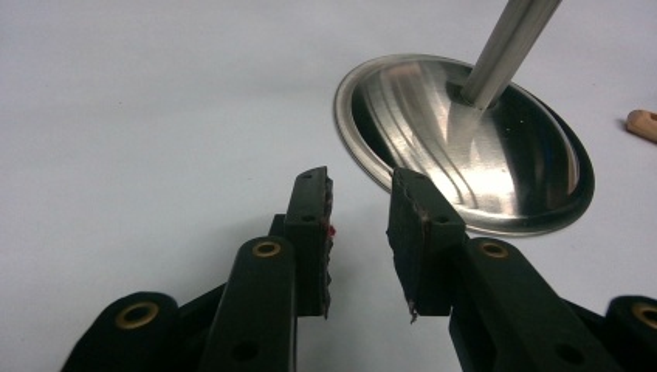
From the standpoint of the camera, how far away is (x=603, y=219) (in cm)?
16.4

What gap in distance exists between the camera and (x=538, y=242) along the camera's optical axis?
0.149 meters

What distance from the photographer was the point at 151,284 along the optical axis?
113 mm

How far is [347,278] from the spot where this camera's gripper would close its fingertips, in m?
0.035

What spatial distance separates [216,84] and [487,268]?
170mm

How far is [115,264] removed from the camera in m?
0.115

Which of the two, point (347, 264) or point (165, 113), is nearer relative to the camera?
point (347, 264)

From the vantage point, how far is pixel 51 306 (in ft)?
0.341

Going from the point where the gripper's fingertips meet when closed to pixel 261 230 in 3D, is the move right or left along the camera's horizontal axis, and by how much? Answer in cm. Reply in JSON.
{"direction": "left", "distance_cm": 3.6}

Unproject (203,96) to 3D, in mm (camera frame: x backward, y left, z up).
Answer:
(-178, 66, 48)

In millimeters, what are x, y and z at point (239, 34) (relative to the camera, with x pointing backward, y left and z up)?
(-225, 60, 102)

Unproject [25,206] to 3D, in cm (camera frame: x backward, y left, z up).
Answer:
(-12.3, 11.2, -0.7)

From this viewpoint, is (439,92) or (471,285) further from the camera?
(439,92)

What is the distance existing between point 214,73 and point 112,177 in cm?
8.6

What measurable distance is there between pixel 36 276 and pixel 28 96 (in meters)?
0.100

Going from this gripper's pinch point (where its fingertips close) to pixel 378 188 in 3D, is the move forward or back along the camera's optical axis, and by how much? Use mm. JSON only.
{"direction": "forward", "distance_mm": 44}

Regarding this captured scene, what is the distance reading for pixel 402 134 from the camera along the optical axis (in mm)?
175

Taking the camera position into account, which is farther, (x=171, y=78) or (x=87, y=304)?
(x=171, y=78)

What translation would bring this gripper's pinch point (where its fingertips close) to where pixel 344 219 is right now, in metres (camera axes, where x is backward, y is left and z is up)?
(-0.030, 0.003, -0.012)

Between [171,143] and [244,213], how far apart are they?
0.171ft

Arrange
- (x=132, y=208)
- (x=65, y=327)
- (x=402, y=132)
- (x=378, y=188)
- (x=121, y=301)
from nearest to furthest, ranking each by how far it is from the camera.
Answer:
(x=121, y=301) → (x=65, y=327) → (x=132, y=208) → (x=378, y=188) → (x=402, y=132)

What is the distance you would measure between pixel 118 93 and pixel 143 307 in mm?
151

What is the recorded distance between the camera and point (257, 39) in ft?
0.736

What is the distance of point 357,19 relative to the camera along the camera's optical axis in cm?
26.6

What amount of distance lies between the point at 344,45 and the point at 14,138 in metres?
0.189

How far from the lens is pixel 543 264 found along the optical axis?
142 mm

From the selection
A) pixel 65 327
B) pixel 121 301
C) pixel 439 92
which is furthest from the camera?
pixel 439 92
